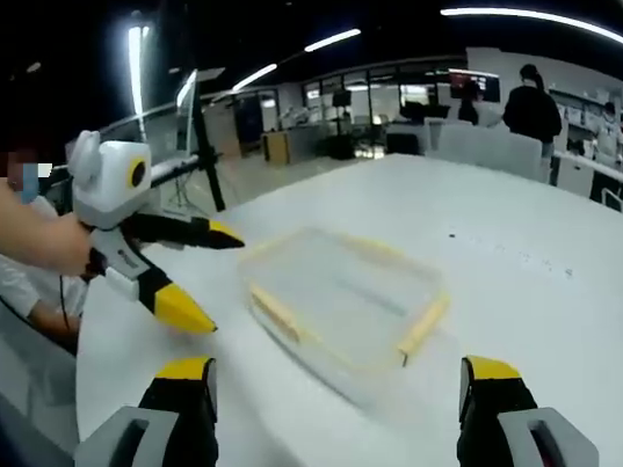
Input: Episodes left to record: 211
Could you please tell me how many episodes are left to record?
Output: There are 211 episodes left to record.
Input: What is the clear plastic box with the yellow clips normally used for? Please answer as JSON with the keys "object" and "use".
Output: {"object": "clear plastic container", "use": "storing items"}
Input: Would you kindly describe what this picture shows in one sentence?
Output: A hand-held gripper with yellow-tipped fingers is beside a clear plastic container with yellow edge clips on a white table, in a large indoor room with people in the background.
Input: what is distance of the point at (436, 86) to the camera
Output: about 3.80 meters
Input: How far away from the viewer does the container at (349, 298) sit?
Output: about 0.27 meters
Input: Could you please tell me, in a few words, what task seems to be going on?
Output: Handling a container with grippers
